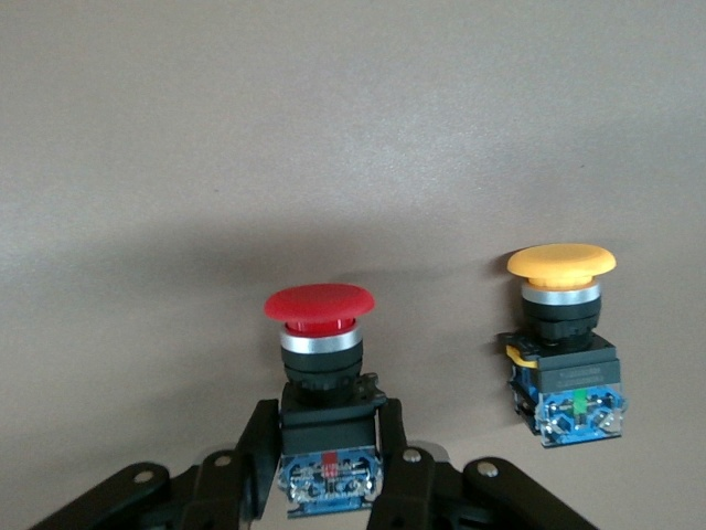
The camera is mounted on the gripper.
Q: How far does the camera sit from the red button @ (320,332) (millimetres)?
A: Roughly 145 mm from the viewpoint.
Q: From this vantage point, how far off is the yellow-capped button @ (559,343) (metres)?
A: 0.165 m or so.
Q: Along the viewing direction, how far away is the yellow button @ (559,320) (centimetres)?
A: I'd say 16.1 cm.
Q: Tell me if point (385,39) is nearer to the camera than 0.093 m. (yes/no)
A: No
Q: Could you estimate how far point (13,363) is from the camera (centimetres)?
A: Approximately 18.1 cm.
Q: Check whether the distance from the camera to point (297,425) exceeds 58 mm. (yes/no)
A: Yes
